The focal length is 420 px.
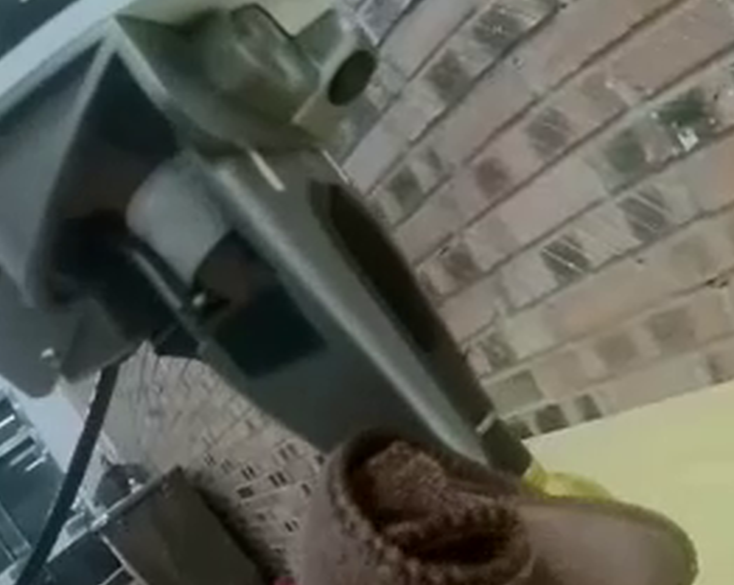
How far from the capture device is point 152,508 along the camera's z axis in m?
1.534

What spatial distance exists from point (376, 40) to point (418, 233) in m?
0.248

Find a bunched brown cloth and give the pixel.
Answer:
(469, 541)

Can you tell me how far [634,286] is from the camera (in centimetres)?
40.1

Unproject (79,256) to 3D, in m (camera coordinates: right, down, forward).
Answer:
(-0.063, -0.011, 0.090)

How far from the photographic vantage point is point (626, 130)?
37.0 centimetres

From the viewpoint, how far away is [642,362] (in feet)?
1.349

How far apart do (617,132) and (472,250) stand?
0.710 ft

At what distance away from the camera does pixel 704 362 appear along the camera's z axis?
0.362 m

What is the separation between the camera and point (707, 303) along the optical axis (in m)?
0.351

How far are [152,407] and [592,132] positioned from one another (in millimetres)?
2062

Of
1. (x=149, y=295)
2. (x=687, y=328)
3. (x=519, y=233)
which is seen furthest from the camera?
(x=519, y=233)

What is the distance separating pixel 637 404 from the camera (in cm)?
42.6

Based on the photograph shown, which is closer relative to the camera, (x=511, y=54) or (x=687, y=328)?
(x=687, y=328)

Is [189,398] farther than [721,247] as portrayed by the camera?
Yes

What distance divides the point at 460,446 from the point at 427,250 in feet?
1.643

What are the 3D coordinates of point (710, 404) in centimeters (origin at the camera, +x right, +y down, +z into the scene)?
(34.2, 9.2, 32.9)

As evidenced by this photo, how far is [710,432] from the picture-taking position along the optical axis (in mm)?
290
